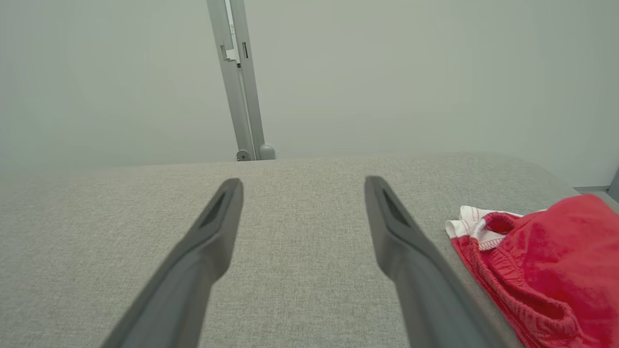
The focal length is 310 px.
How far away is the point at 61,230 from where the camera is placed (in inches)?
13.69

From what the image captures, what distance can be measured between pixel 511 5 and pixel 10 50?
1.139 metres

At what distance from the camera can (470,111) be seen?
749 millimetres

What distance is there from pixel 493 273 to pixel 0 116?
1.128 meters

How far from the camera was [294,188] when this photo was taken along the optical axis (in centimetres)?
40.2

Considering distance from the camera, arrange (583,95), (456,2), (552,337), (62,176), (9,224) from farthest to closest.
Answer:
(583,95), (456,2), (62,176), (9,224), (552,337)

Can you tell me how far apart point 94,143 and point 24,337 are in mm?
699

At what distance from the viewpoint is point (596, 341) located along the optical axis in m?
0.197

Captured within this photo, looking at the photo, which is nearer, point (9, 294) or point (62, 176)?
point (9, 294)

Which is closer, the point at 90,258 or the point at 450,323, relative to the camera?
the point at 450,323

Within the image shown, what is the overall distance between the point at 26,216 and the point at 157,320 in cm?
46.6

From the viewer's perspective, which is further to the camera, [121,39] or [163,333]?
[121,39]

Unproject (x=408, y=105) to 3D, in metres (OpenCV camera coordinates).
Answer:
(0.234, -0.163, 0.745)

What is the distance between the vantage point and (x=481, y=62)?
690 mm

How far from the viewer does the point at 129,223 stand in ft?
1.149

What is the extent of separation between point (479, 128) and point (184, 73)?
0.724 metres

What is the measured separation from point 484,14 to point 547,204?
470 millimetres

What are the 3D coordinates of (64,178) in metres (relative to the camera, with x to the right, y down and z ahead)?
(-0.400, 0.007, 0.475)

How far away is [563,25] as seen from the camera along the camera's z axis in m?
0.646

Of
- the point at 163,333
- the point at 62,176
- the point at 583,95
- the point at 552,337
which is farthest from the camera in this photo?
the point at 583,95

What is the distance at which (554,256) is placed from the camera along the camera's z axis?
24.7 centimetres

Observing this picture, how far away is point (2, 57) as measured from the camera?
2.222ft

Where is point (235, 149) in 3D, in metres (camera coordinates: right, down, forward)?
(-0.197, -0.064, 0.805)
